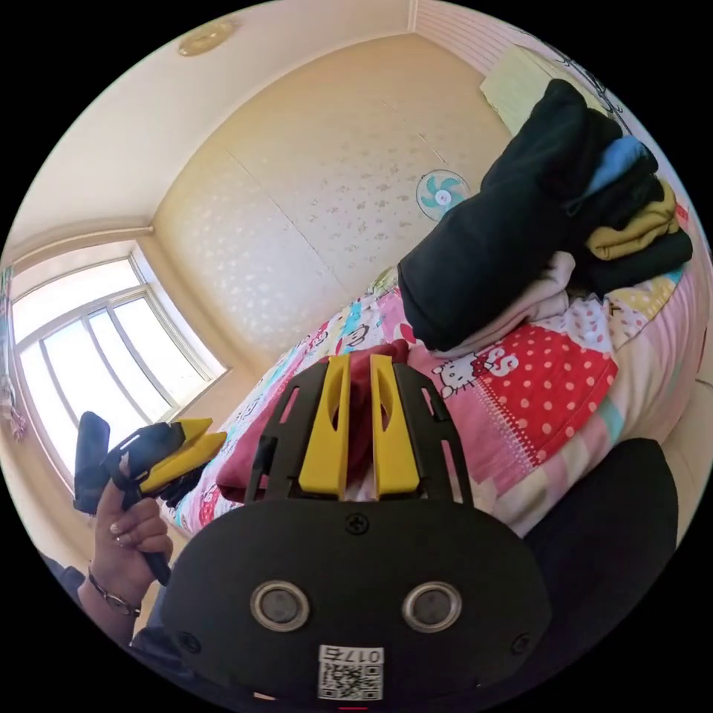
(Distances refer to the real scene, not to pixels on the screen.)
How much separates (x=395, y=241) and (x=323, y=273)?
0.749 meters

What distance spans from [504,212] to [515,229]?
0.029 meters

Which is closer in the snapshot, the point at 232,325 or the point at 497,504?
the point at 497,504

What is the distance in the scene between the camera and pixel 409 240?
1.687 metres

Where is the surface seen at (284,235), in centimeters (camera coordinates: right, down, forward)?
(-72.1, -125.8, 174.6)

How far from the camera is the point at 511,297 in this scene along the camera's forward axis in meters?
0.236

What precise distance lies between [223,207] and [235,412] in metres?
2.104

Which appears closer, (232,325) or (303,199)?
(303,199)

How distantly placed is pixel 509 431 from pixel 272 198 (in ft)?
7.779

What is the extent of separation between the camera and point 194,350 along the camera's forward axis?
1.982 m

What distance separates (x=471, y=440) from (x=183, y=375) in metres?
2.592

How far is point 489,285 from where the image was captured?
0.235 metres

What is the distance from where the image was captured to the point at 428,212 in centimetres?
140.7

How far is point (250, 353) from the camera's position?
7.665 feet

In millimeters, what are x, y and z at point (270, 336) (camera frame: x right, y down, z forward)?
(-986, -316, 2235)

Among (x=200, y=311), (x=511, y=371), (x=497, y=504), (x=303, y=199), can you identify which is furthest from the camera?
(x=200, y=311)

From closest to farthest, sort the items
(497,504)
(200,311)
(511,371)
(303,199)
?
1. (497,504)
2. (511,371)
3. (303,199)
4. (200,311)

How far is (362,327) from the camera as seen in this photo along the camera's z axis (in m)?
0.983

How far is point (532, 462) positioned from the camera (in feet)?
0.484

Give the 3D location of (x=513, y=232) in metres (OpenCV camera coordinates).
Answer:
(0.196, -0.166, 0.187)

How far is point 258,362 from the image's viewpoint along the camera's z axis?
2.368 meters

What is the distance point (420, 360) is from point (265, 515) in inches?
14.99

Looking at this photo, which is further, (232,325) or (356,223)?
(232,325)
